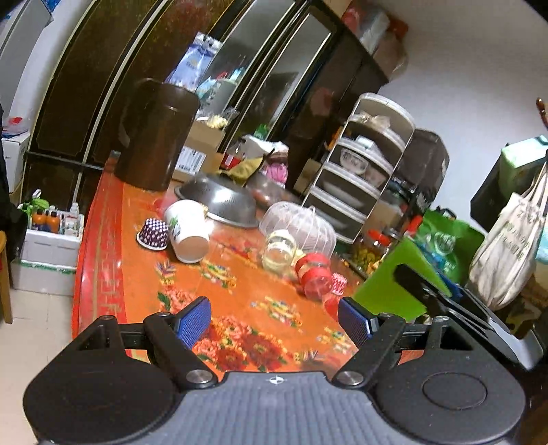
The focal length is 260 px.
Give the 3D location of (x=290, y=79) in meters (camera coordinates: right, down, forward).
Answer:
(0.096, -0.940, 1.254)

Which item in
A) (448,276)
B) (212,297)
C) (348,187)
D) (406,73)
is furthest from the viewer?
(406,73)

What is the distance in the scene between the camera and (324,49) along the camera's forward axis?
1211 mm

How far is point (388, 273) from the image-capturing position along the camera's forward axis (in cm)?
20.4

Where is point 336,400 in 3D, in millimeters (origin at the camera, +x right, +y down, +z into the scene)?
(15, 38, 51)

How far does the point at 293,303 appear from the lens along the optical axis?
0.427 meters

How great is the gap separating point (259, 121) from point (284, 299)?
1.197 meters

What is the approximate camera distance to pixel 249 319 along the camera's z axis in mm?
329

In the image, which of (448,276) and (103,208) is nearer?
(103,208)

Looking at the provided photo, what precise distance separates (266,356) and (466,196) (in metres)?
1.533

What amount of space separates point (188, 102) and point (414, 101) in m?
1.725

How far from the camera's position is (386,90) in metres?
1.637

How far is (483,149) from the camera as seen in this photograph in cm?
110.2

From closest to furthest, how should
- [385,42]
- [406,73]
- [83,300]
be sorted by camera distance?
[83,300] < [385,42] < [406,73]

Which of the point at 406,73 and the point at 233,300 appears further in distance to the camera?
the point at 406,73

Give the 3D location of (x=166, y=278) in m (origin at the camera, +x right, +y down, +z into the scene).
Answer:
(-0.140, 0.047, 0.312)

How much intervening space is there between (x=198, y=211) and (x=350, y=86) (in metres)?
1.618

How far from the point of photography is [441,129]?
132.0 cm

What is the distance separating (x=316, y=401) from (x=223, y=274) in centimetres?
35.9

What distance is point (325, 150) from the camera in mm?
1572

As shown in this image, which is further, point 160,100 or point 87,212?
point 87,212

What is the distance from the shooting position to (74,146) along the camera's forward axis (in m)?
0.835

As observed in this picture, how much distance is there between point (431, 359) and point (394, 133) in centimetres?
85.0
